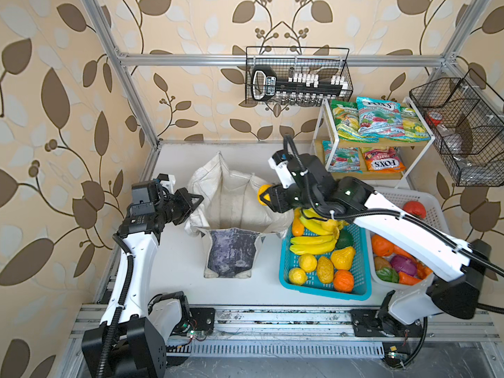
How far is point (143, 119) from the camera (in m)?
1.139
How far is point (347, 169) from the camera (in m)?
0.886
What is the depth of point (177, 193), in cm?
70.1
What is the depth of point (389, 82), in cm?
102.2
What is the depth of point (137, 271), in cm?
46.7
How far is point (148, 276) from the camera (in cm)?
48.9
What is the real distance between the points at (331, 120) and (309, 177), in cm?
35.1
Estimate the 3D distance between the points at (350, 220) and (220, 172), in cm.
47.7
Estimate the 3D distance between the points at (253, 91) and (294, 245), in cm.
54.1
